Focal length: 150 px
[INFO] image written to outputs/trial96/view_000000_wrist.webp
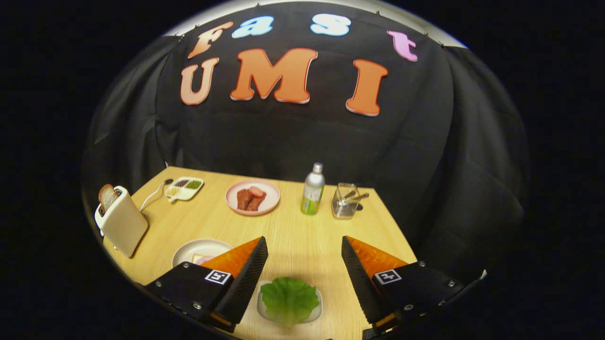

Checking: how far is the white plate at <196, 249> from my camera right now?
about 27.0 centimeters
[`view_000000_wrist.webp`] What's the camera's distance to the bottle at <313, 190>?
about 44.9 centimeters
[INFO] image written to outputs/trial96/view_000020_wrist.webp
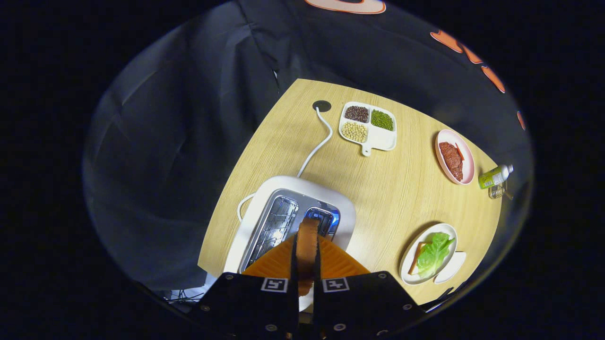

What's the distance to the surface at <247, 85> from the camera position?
about 56.0 centimeters
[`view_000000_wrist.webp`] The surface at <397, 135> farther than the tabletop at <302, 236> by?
about 19.5 centimeters
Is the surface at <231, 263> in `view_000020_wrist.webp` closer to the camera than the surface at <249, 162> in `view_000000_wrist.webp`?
yep
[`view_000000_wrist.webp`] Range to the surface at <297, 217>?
about 47.5 centimeters
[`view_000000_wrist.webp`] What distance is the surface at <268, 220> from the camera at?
about 44.3 centimeters
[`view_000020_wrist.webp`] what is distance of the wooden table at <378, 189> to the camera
about 32.9 centimeters
